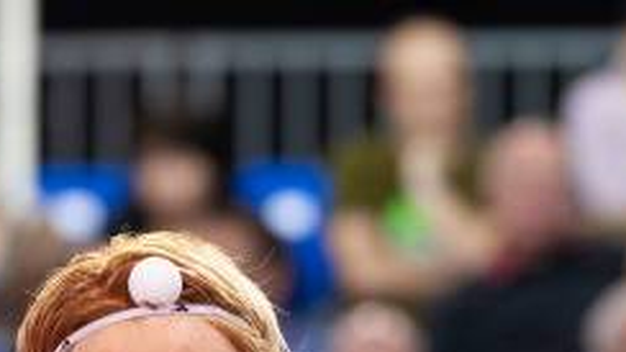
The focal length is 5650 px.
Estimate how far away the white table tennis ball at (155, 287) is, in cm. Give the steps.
Opposite edges: (127, 283), (183, 283)
Physical size ≈ 5.8 cm
Size in pixels = 183 − 127 = 56 px
Distance = focal length × physical size / size in pixels = 5650 × 5.8 / 56 = 585.2 cm
